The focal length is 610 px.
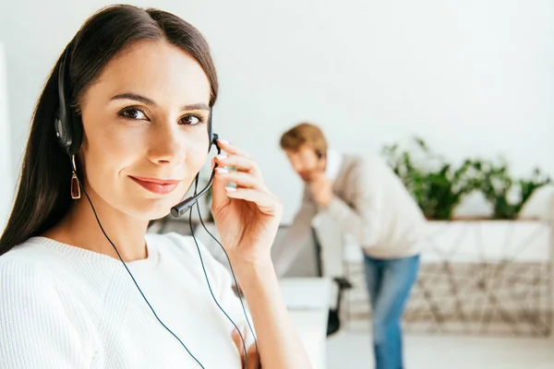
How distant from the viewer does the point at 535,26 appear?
12.7 feet

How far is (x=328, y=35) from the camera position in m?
3.95

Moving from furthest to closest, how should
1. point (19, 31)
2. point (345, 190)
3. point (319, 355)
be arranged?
point (19, 31), point (345, 190), point (319, 355)

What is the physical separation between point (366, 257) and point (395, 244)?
0.21 m

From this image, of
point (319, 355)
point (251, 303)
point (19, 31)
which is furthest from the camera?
point (19, 31)

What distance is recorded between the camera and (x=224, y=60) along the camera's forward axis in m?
3.98

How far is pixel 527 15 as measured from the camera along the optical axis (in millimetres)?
3881

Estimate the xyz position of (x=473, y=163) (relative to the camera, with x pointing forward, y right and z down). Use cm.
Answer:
(373, 121, -13)

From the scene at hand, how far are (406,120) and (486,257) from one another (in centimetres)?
100

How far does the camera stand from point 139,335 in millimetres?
676

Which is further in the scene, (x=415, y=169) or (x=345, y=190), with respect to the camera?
(x=415, y=169)

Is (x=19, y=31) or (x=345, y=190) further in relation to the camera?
(x=19, y=31)

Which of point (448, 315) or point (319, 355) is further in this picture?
point (448, 315)

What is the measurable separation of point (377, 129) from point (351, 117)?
186mm

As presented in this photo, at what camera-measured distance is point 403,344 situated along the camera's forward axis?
3.49 metres

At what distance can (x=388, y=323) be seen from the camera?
277cm

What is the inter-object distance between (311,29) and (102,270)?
11.3 feet

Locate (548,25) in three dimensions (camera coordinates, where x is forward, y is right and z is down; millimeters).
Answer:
(3873, 1735, -1016)

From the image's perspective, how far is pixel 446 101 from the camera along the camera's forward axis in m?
3.95

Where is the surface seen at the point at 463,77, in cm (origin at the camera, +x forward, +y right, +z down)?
(395, 121, -70)

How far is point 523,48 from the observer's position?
3.91 metres

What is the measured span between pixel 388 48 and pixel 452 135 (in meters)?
0.70

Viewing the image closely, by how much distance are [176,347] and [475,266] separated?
3.23 meters
